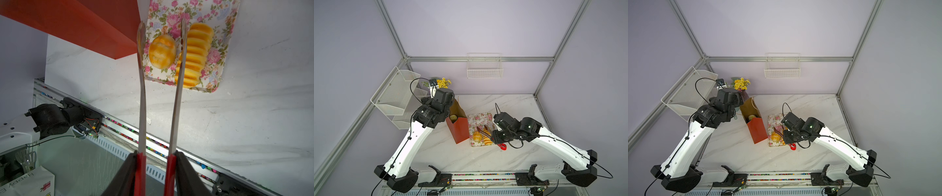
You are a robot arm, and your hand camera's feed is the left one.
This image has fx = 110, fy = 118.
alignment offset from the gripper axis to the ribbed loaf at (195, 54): right by 9.1 centimetres, up by 5.5 centimetres
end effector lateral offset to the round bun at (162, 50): right by 1.6 centimetres
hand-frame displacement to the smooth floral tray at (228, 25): right by 17.2 centimetres, up by 11.1 centimetres, forward by 24.4 centimetres
